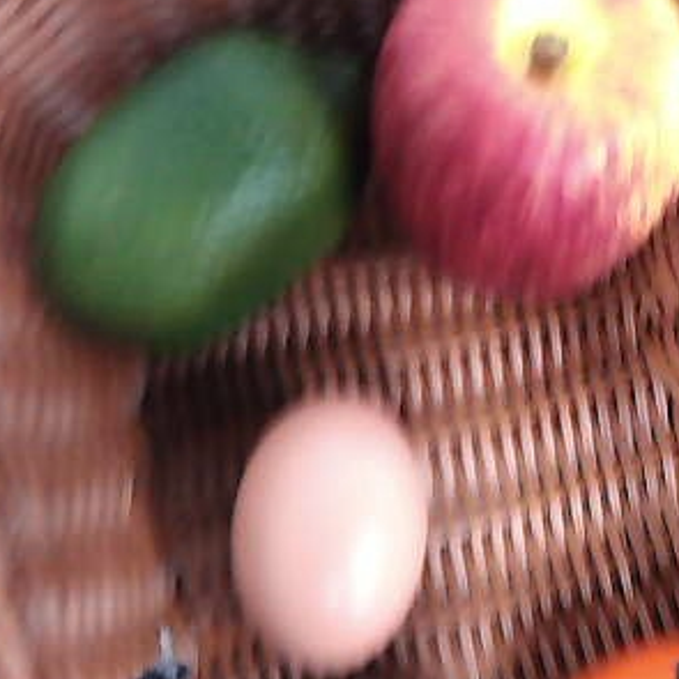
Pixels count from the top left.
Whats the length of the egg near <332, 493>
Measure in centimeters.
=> It measures roughly 6.0cm.
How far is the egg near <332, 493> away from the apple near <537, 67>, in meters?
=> Approximately 0.095m.
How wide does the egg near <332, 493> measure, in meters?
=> About 0.043m.
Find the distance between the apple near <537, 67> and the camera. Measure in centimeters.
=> The depth is 20.3cm.
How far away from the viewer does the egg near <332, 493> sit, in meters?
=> It's 0.222m away.
